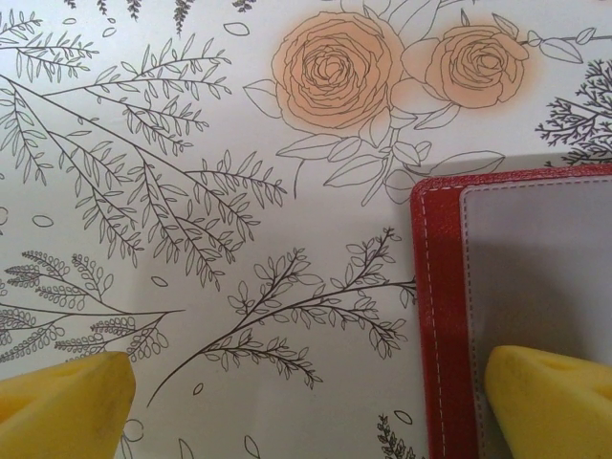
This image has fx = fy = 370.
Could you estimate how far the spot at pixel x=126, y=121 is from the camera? It's 12.2 centimeters away.
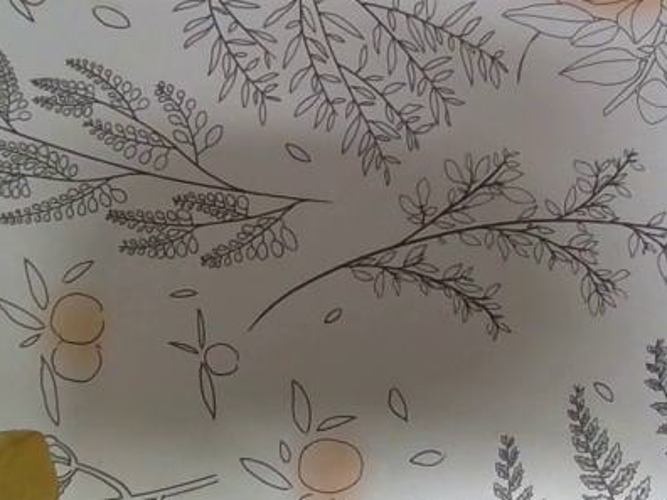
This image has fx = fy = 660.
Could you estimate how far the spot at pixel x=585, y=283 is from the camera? It's 13.5 centimeters away.
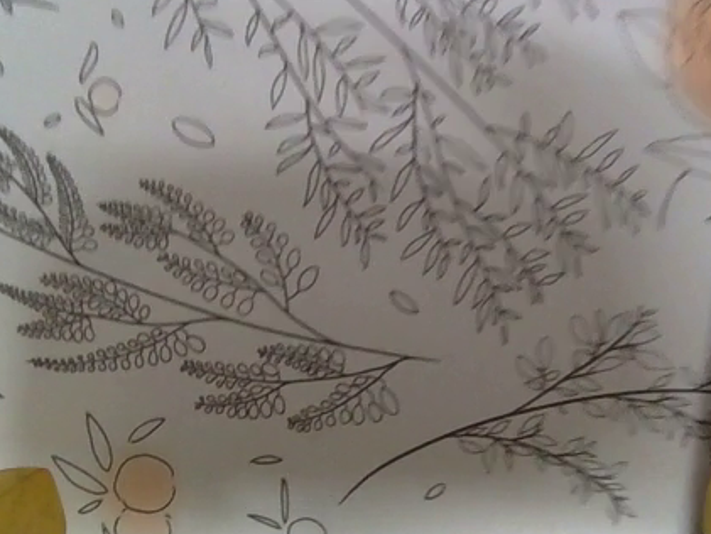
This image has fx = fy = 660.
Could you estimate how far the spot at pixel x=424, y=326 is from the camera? It's 11.7 centimeters away.
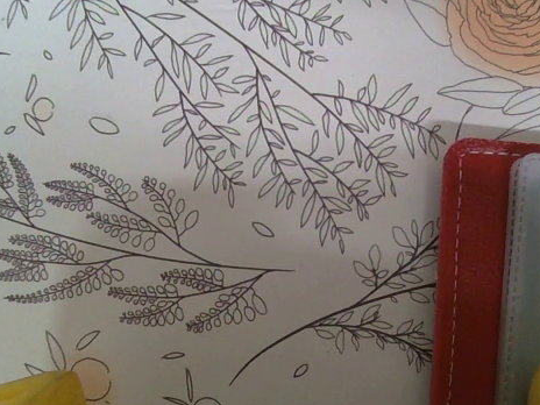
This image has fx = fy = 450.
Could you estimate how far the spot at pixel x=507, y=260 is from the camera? It's 9.2 centimeters away.
